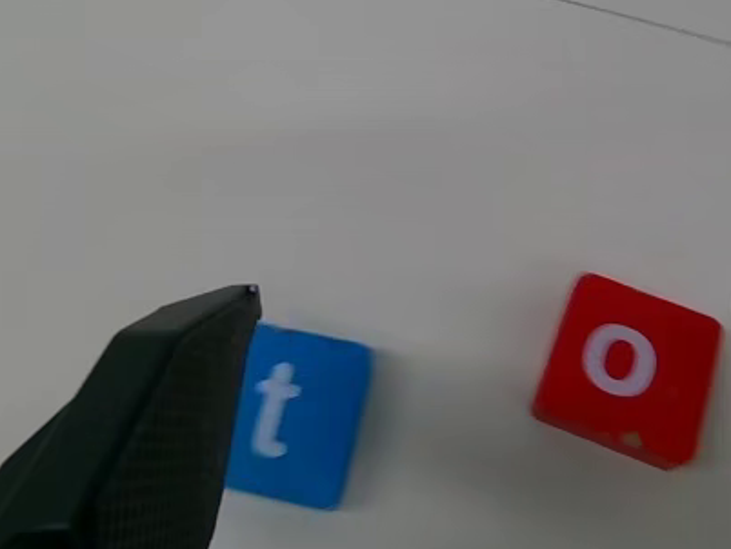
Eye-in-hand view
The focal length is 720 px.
Is it more than 7cm from the camera to the point at (x=664, y=462)?
Answer: yep
Is it more than 30cm from the camera to the point at (x=386, y=366)?
Answer: nope
Is it more than 20cm from the camera to the point at (x=300, y=493)?
Answer: nope
Is it more than 20cm from the camera to the point at (x=370, y=369)?
Answer: nope
Is it more than 40cm from the camera to the point at (x=597, y=17)?
Answer: nope
Is it more than 10cm from the camera to the point at (x=690, y=49)?
Answer: yep
